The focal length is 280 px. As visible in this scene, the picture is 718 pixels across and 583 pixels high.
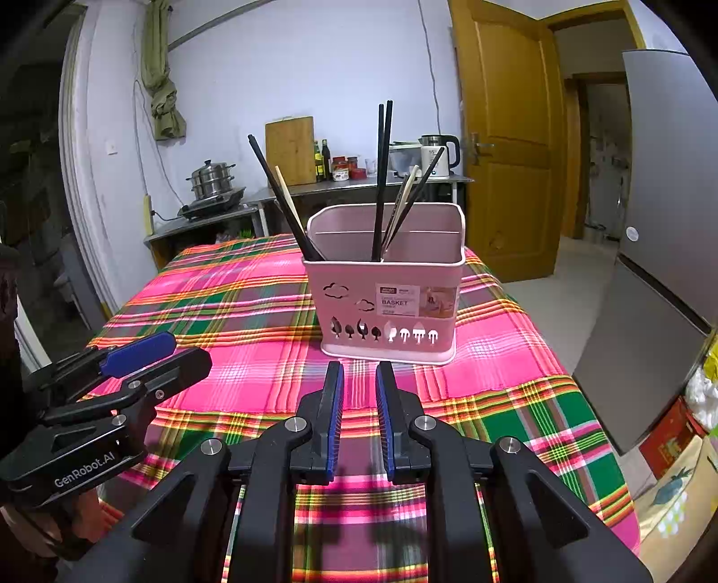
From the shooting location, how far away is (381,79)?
4.282 ft

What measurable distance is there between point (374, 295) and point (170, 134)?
6.344 ft

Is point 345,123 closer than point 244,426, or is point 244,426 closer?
point 244,426

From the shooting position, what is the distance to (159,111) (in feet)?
3.566

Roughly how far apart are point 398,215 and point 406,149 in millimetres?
1385

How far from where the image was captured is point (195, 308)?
1.342ft

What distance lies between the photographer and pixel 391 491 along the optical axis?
160mm

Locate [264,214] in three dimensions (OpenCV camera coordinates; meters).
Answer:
(-0.464, -0.436, 1.291)

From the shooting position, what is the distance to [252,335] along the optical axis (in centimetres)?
33.7

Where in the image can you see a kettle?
[428,169]

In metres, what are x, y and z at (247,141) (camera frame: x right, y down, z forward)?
(-0.690, -1.010, 1.443)

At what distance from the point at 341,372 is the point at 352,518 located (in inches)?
4.78

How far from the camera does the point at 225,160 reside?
1481mm

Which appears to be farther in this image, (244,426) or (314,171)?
(314,171)

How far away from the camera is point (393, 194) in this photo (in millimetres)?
1594

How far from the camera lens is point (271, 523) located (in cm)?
4.2

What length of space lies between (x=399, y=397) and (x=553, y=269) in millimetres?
2220

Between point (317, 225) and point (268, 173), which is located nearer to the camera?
point (268, 173)
